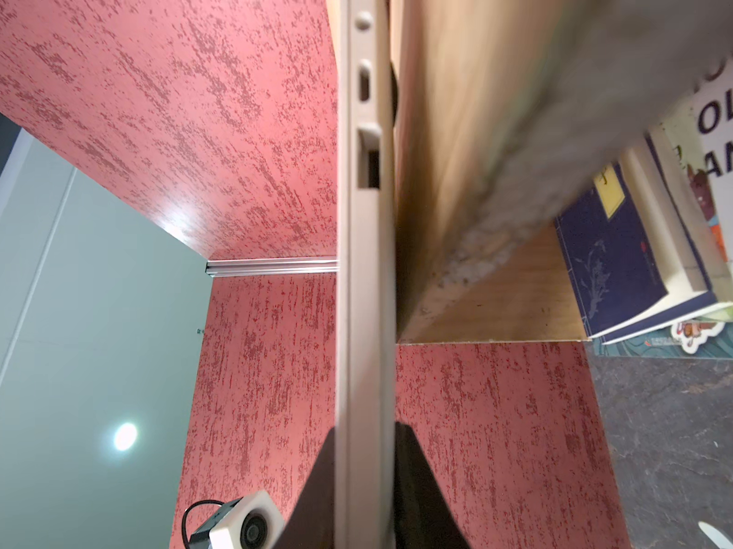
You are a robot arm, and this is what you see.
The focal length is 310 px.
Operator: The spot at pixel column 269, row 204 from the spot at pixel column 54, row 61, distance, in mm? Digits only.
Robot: 328
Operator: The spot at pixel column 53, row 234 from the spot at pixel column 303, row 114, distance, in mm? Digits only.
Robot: 1751
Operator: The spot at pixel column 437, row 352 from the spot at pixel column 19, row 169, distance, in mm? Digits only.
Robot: 1893
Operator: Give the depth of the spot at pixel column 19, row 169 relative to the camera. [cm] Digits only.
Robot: 134.2
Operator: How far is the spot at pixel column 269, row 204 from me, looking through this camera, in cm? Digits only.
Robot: 61.6
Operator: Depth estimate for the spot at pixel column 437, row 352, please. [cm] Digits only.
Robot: 77.4
